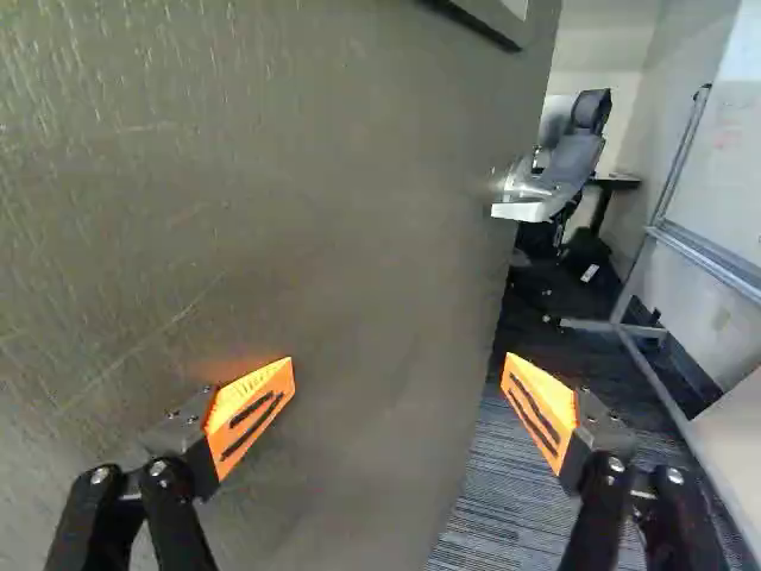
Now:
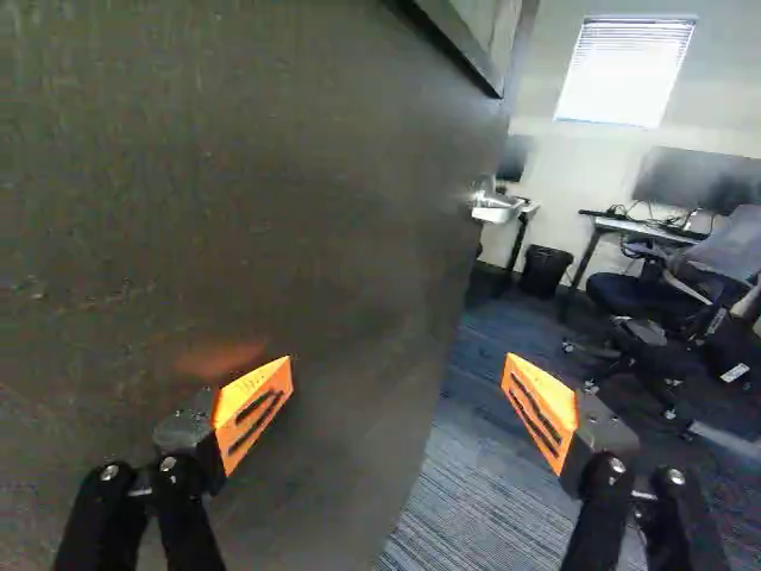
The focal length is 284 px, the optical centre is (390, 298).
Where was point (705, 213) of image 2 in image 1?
[545, 149]
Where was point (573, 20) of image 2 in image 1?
out of view
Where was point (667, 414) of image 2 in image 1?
[544, 319]
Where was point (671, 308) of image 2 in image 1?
[525, 234]
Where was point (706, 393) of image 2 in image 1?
[570, 294]
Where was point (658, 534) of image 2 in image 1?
on the gripper
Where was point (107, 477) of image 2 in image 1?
on the gripper
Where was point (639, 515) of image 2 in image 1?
on the gripper
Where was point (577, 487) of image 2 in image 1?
on the gripper
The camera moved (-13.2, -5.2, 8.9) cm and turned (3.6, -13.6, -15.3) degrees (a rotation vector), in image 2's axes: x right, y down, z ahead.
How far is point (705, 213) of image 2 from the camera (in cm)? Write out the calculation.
Same point in image 1: (545, 149)
Lens distortion: too large to triangulate
Depth by eye: about 192.8 cm
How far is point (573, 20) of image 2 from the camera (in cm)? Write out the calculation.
Same point in image 1: out of view, so can't triangulate
Depth by eye: about 204.1 cm
